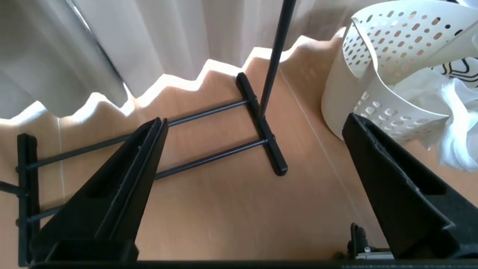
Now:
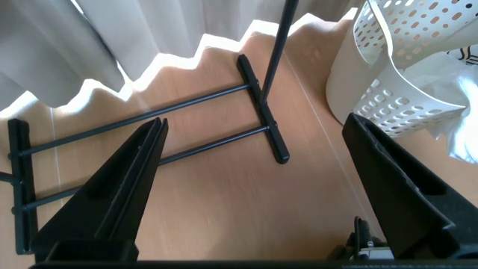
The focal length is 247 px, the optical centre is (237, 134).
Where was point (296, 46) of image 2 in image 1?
[293, 67]
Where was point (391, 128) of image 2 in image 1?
hidden
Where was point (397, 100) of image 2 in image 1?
[386, 111]
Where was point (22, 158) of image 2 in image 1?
[28, 171]
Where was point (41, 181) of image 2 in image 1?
[46, 193]
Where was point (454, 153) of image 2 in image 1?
[443, 160]
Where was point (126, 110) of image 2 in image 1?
[129, 125]
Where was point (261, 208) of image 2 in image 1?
[260, 219]
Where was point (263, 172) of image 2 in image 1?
[262, 184]
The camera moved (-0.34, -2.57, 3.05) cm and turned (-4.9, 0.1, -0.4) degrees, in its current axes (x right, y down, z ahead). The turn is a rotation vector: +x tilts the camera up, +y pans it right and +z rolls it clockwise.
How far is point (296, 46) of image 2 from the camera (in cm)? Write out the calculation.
Same point in image 1: (293, 67)
Lens distortion: small
With the camera's turn undone = (293, 67) rotated by (4.9, -0.1, 0.4) degrees = (295, 44)
Parallax in y = 44 - 46 = -2 px, too small to triangulate
Depth ≈ 94.3 cm
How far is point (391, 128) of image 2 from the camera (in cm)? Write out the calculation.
Same point in image 1: hidden, so can't triangulate
Depth ≈ 66.6 cm
